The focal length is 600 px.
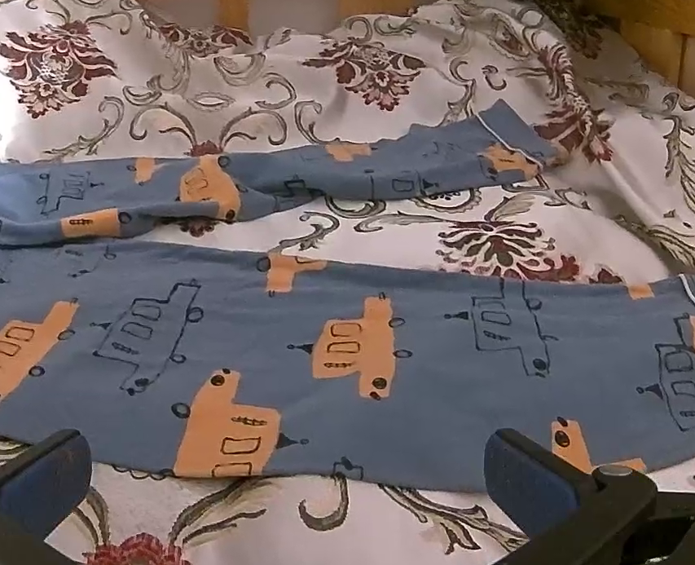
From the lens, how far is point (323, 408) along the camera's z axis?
0.26m

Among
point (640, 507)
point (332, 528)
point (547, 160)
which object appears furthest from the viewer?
point (547, 160)

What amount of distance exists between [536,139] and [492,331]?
313mm

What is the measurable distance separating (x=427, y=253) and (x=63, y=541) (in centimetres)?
27.1

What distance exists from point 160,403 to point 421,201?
286mm

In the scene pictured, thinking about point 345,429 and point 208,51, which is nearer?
point 345,429

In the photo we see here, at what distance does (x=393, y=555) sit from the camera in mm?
199

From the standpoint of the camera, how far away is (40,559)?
0.195ft

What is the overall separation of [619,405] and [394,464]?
111 mm

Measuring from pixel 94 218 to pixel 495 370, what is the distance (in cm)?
29.3

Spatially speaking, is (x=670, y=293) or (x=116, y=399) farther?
(x=670, y=293)

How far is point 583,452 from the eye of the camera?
240 millimetres

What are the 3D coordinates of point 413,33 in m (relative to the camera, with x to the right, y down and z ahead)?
(0.094, -0.335, 0.776)

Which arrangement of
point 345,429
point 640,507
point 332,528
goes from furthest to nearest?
point 345,429, point 332,528, point 640,507

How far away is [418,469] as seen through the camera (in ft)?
0.77

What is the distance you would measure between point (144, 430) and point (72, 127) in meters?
0.46

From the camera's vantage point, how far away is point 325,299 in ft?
1.15

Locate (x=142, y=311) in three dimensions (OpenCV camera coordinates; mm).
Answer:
(-114, 16, 326)

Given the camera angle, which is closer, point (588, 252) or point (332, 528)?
point (332, 528)

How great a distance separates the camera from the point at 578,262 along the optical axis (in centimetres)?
38.3

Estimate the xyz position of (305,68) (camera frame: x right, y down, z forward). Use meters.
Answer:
(-0.045, -0.245, 0.669)

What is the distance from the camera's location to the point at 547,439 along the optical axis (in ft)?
0.81

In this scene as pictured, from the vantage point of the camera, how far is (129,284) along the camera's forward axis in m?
0.35
